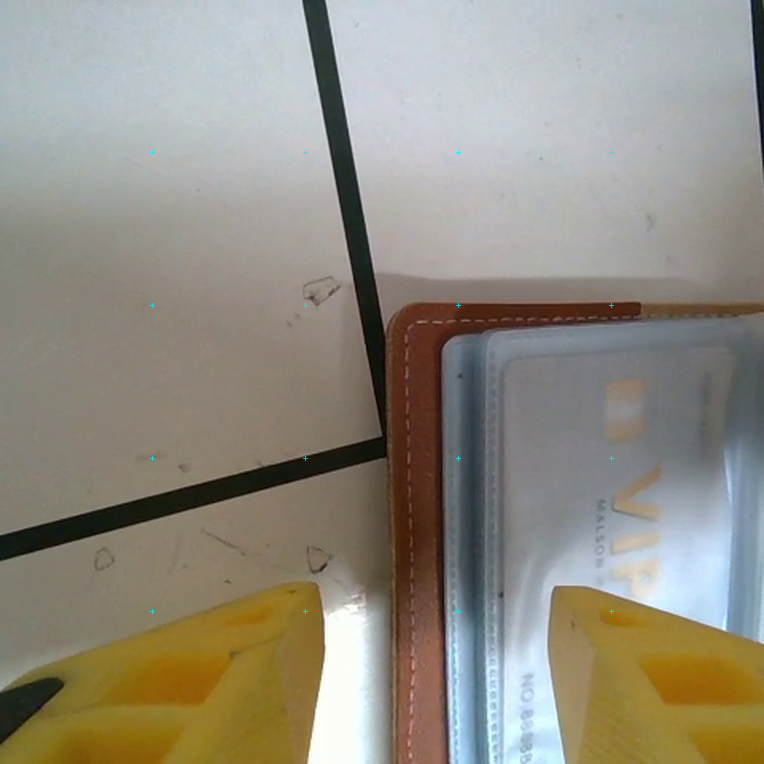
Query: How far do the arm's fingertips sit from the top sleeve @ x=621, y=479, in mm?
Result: 46 millimeters
